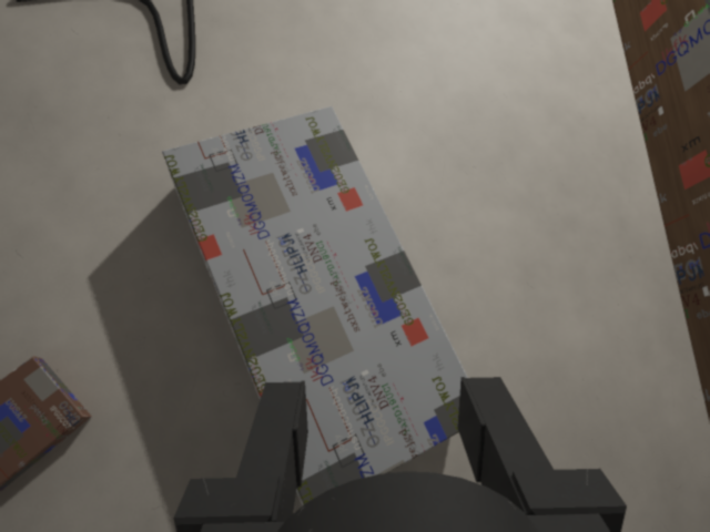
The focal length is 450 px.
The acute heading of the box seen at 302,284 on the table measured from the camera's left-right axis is 65 deg.
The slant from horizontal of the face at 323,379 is 0 deg.
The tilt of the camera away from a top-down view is 22 deg.
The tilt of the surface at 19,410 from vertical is 90 deg.
